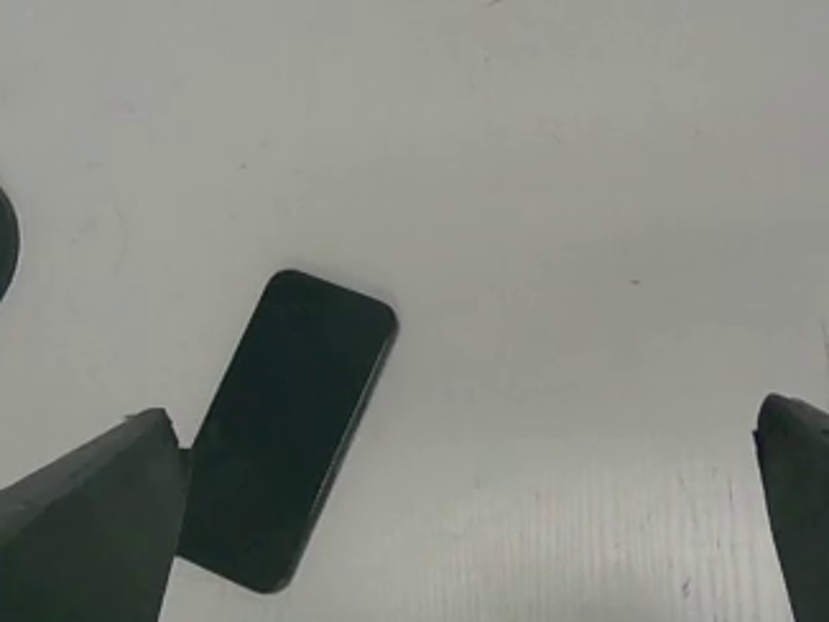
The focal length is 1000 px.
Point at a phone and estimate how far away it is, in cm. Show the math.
Location: (266, 452)
Endpoints: (216, 572), (339, 286)
Span in the image = √((339 − 216)² + (572 − 286)²) = 311 px
Real span ≈ 14.4 cm
Distance from the camera = focal length × real span / span in the image = 1000 × 14.4 / 311 = 46.3 cm
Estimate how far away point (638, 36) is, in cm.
50.9
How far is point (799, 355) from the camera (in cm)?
45.2
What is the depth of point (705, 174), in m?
0.483
